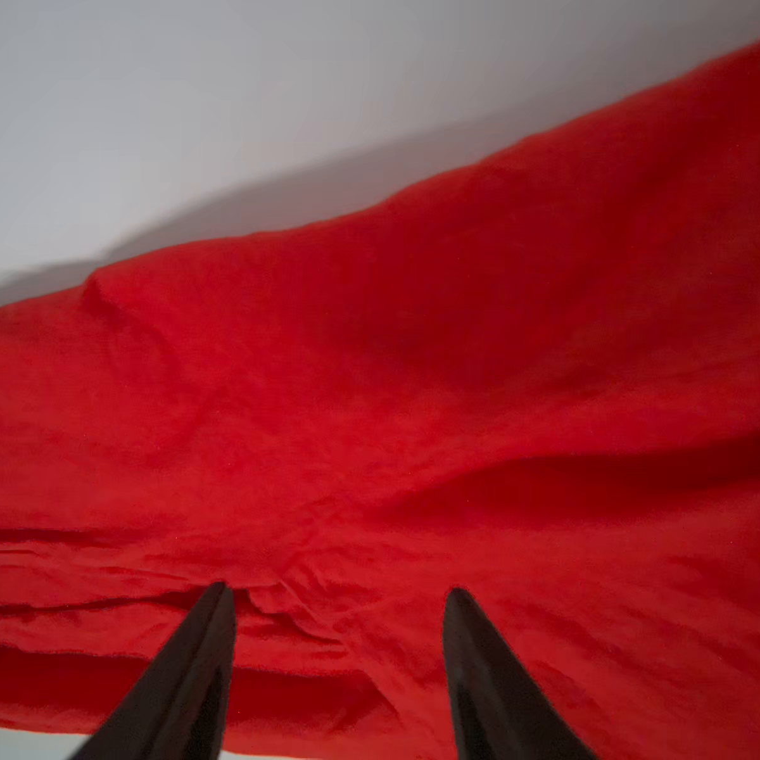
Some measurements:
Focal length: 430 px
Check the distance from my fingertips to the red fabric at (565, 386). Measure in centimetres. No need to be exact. approx 9 cm
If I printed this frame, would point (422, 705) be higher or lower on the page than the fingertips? lower
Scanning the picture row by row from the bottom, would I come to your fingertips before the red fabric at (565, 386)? yes
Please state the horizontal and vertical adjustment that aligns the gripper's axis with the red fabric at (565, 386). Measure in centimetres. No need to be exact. 7 cm right and 3 cm up
